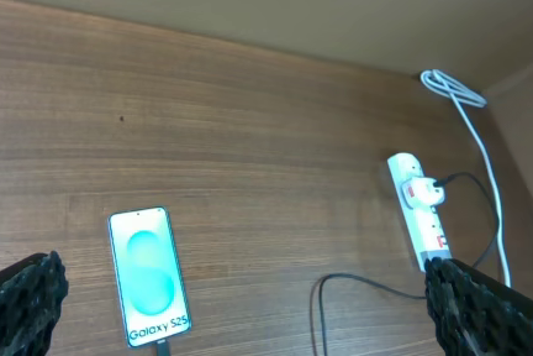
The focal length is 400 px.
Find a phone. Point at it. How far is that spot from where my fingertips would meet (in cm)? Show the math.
Where the fingertips would meet: at (247, 276), depth ≈ 9.5 cm
Phone: at (153, 300), depth ≈ 43.6 cm
Ahead = object depth − fingertip depth = 43.6 − 9.5 = 34.1 cm
Right of the fingertips ≈ -10.6 cm
Down from the fingertips ≈ 14.8 cm
Distance = √(ahead² + right² + down²) = √(34.1² + (-10.6)² + 14.8²) = 38.7 cm
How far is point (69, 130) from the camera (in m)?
0.491
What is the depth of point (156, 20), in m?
0.619
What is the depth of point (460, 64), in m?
0.864
